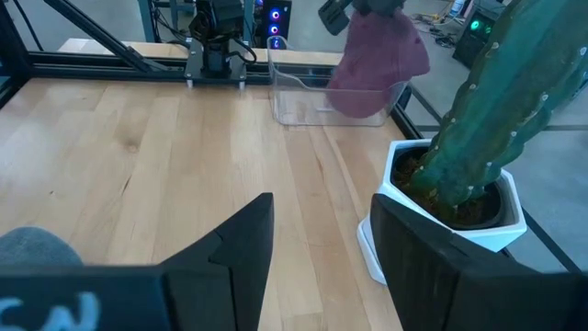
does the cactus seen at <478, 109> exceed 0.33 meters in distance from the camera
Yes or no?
No
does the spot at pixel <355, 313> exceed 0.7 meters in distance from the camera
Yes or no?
No
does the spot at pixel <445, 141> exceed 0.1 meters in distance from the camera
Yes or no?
Yes
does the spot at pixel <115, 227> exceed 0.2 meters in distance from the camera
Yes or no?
Yes
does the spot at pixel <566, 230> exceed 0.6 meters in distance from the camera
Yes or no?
Yes
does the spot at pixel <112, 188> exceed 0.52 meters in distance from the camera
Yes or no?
No
